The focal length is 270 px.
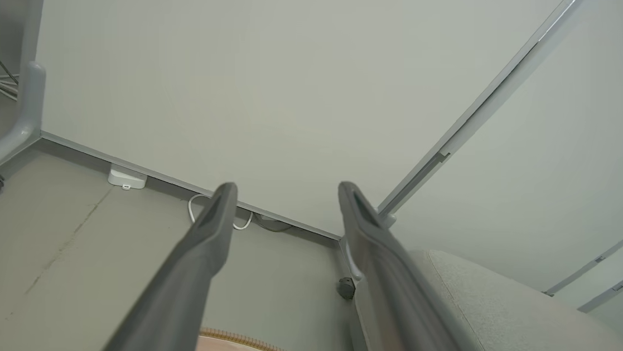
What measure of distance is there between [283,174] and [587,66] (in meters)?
0.861

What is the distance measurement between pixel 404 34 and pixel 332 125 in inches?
10.42

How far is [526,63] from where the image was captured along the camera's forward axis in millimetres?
696

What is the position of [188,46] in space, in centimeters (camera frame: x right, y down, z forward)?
(-26.4, -27.8, 56.6)

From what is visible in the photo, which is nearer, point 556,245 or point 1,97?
point 1,97

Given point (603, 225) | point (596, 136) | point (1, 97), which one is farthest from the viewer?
point (603, 225)

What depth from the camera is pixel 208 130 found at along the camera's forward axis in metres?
0.678

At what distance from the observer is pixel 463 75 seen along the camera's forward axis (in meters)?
0.690

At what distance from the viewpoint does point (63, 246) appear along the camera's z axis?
52.8 cm

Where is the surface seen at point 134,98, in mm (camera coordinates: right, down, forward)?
(-414, -181, 608)

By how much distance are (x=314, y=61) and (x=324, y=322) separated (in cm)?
67.7

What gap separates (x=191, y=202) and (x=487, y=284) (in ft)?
2.591

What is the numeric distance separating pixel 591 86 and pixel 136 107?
120.0cm

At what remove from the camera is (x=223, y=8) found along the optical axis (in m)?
0.537

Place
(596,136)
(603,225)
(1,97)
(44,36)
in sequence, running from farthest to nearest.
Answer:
(603,225) → (596,136) → (1,97) → (44,36)

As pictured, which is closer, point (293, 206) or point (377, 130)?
point (377, 130)

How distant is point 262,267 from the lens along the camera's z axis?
780mm

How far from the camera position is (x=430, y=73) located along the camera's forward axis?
0.677m

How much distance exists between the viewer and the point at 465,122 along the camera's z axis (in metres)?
0.780

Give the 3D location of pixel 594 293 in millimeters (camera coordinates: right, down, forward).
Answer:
(1247, 522, 1198)

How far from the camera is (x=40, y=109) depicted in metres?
0.587

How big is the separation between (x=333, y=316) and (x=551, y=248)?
40.51 inches

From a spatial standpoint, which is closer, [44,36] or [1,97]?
[44,36]
